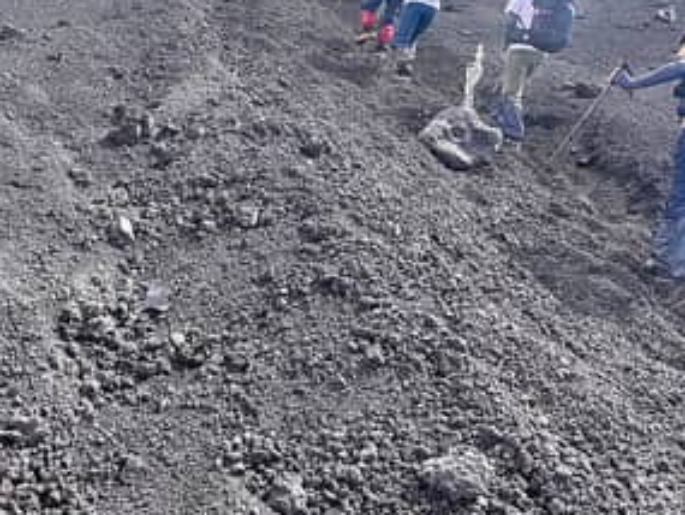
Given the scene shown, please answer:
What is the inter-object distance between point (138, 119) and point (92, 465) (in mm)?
4017

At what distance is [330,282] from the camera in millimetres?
4477

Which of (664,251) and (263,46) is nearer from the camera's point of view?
(664,251)

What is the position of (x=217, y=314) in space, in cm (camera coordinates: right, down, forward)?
(-79, 35, 429)

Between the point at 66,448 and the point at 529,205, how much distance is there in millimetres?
5163

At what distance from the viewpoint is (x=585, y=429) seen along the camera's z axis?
3.88 meters

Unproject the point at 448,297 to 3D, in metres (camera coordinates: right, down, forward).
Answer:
(0.67, 0.26, 4.71)

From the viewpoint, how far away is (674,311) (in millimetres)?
5965

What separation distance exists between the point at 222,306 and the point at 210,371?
0.59 meters

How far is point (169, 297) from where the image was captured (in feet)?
14.5

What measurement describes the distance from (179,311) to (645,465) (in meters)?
2.72

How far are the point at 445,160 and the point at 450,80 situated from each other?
3787 millimetres

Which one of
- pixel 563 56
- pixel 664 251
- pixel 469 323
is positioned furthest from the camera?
pixel 563 56

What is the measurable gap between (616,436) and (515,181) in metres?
4.14

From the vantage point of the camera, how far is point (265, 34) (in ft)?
34.2

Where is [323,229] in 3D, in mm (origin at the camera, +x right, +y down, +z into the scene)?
(-158, -197, 4970)

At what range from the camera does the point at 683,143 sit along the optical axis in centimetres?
701

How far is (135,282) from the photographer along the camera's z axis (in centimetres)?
456

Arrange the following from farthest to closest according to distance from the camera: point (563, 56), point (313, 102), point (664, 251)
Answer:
1. point (563, 56)
2. point (313, 102)
3. point (664, 251)

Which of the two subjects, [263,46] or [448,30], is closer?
[263,46]

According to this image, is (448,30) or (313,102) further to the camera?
(448,30)

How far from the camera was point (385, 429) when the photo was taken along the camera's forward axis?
3.53m

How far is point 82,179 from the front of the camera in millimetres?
5521
